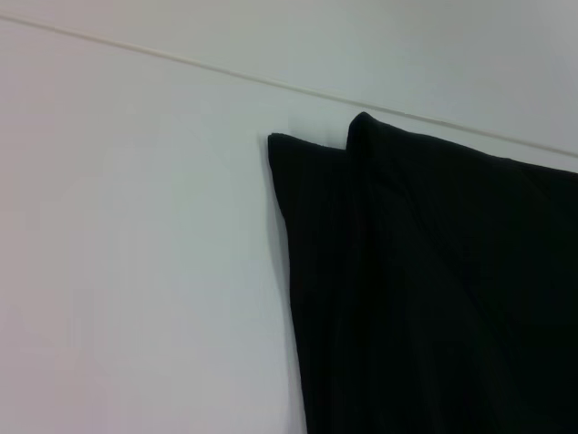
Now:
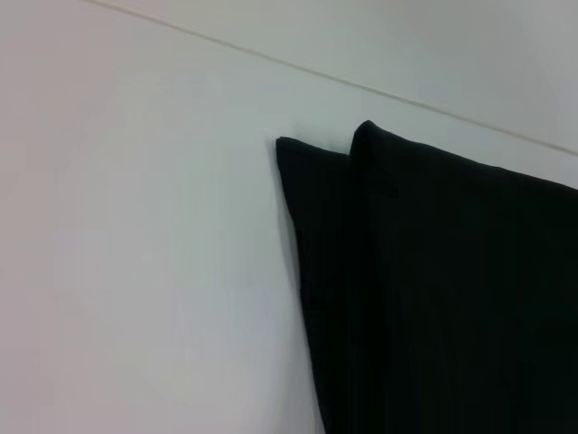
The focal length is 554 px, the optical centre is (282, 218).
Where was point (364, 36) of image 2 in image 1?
[380, 52]
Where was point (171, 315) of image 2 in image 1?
[161, 396]
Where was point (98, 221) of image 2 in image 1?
[79, 289]
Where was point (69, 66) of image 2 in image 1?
[54, 111]
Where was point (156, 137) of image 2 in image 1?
[148, 185]
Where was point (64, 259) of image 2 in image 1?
[39, 338]
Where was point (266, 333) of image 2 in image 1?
[271, 409]
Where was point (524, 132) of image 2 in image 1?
[562, 147]
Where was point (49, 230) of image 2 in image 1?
[24, 304]
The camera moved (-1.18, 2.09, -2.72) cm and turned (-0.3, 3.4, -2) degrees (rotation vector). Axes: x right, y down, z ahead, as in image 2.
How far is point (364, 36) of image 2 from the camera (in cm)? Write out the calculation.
In image 1: (380, 52)
Lens distortion: small
Without the rotation = (380, 52) rotated by (0.3, -3.4, 2) degrees = (352, 53)
Parallax in y = 53 - 36 = 17 px
Pixels from centre = 53 - 218 = -165 px
Depth = (focal length * move down - pixels from centre * move ahead) / parallax = (554 * 2.09 - (-165) * (-2.72)) / 17 = (1157.86 - 448.8) / 17 = 709.06 / 17 = 41.7 cm
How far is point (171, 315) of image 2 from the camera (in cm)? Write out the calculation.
In image 1: (161, 396)
Lens distortion: small
Without the rotation = (161, 396) rotated by (0.3, -3.4, 2) degrees = (120, 391)
Parallax in y = 391 - 315 = 76 px
Pixels from centre = 391 - 218 = 173 px
Depth = (focal length * move down - pixels from centre * move ahead) / parallax = (554 * 2.09 - 173 * (-2.72)) / 76 = (1157.86 - (-470.56)) / 76 = 1628.42 / 76 = 21.4 cm
